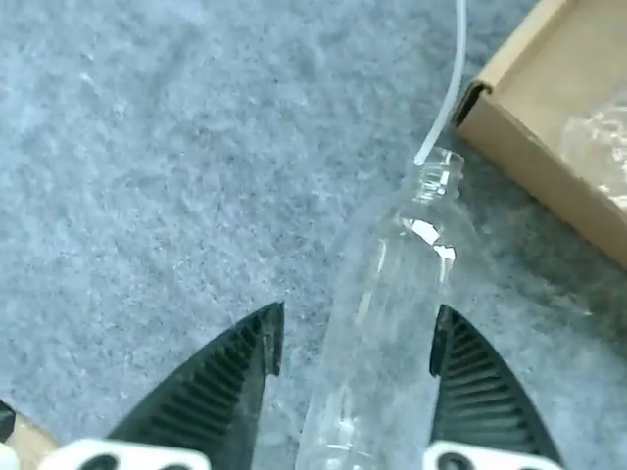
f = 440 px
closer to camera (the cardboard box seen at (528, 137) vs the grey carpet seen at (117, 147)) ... The cardboard box.
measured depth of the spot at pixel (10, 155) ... 18.0 cm.
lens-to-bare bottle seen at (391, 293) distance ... 16.0 cm.
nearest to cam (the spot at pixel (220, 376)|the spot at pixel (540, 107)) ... The spot at pixel (220, 376).
